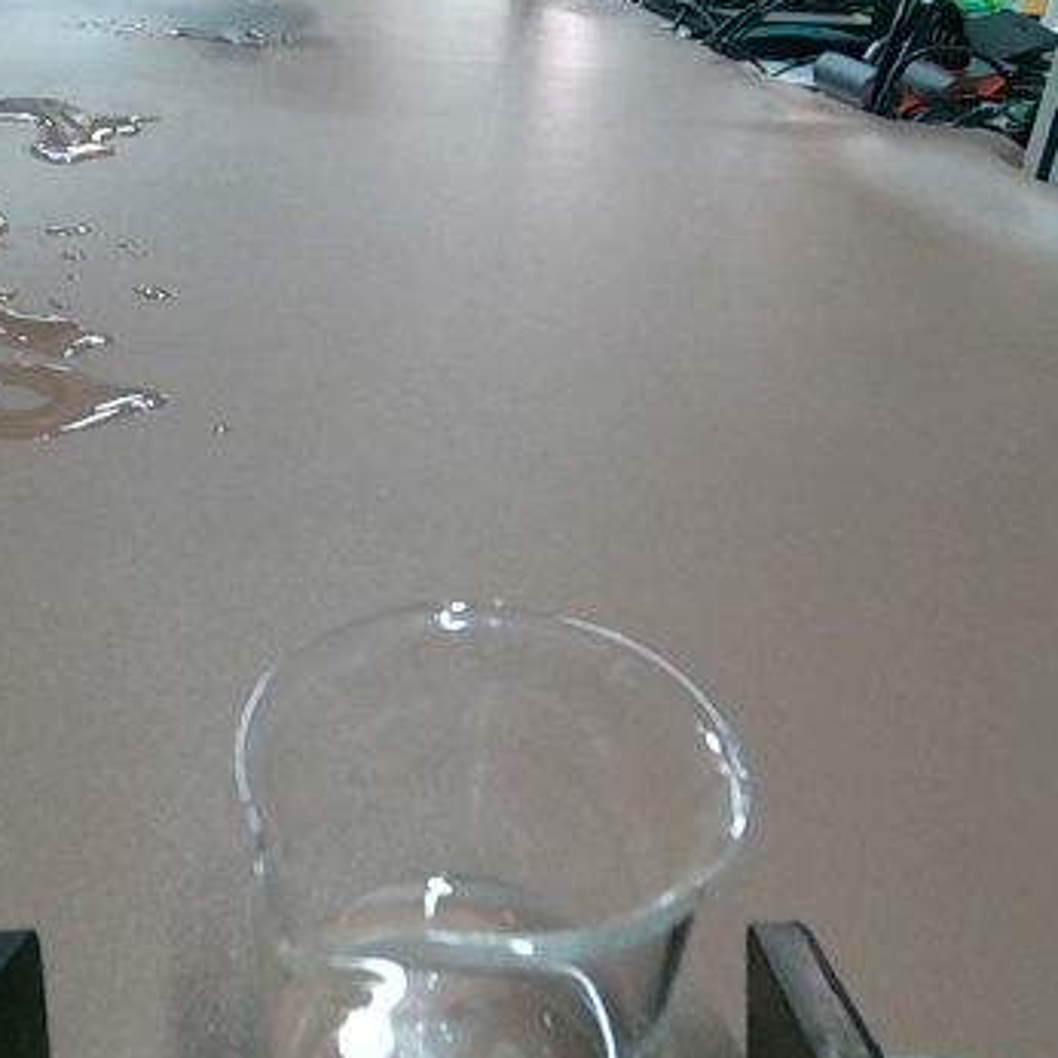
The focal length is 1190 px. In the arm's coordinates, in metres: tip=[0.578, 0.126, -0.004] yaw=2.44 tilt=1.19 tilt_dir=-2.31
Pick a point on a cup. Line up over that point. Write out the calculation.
Cup: pixel (496, 796)
Spot straight below the gripper: (399, 977)
Error right in the image ~ 0.015 m
Error up in the image ~ 0.040 m
Image right, in the arm's axes = (cos(yaw), sin(yaw)) = (cos(2.44), sin(2.44)) = (-0.764, 0.645)
Image up, in the arm's axes = (-sin(yaw), cos(yaw)) = (-0.645, -0.764)
Move = error right * image right + error up * image up = 0.015 * (-0.764, 0.645) + 0.040 * (-0.645, -0.764) = (-0.037, -0.021) m
Goal = tip + move = (0.578, 0.126) + (-0.037, -0.021) = (0.541, 0.105) m
Length of the move = sqrt((-0.037)**2 + (-0.021)**2) = 0.043 m
Already lined up (within 0.02 m)? 0.043 >= 0.02, so no
